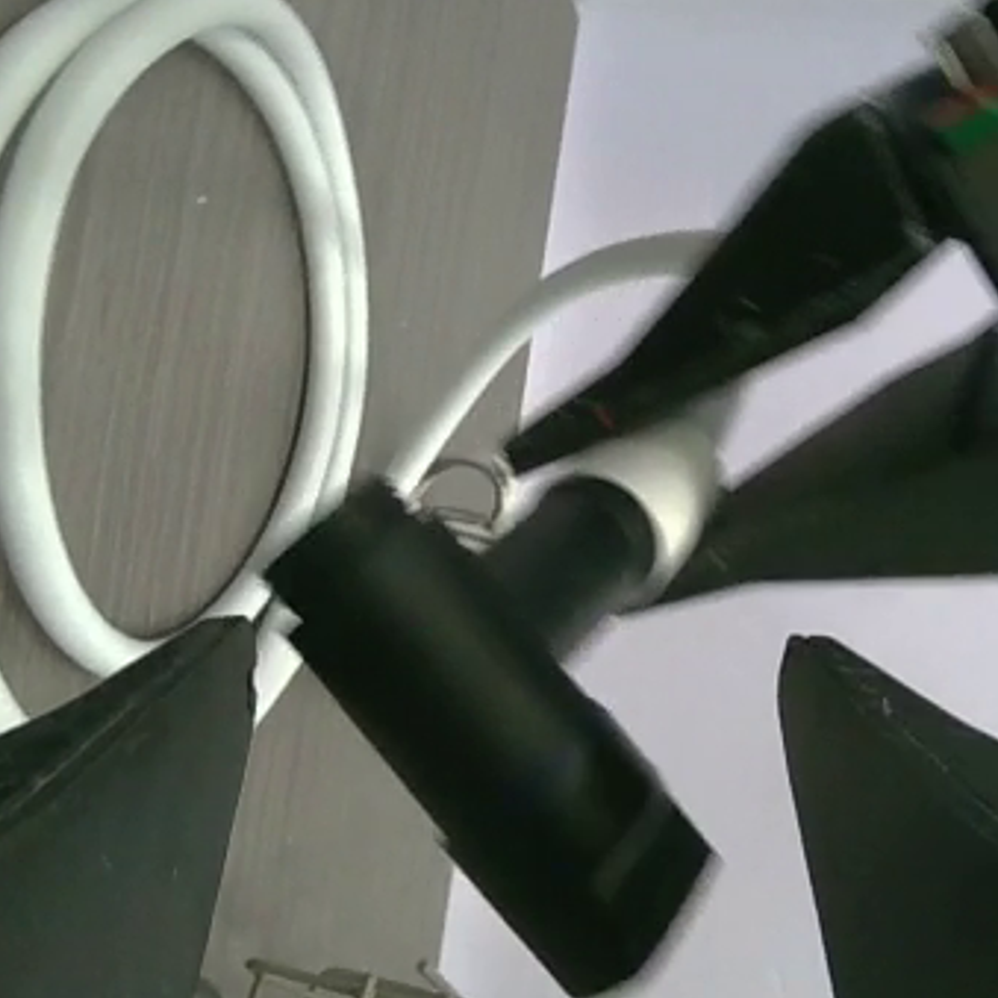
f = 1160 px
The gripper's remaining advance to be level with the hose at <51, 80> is 17.5 centimeters.
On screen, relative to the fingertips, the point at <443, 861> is lower.
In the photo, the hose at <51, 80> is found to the left of the gripper.
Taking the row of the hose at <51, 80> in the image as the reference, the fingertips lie below it.
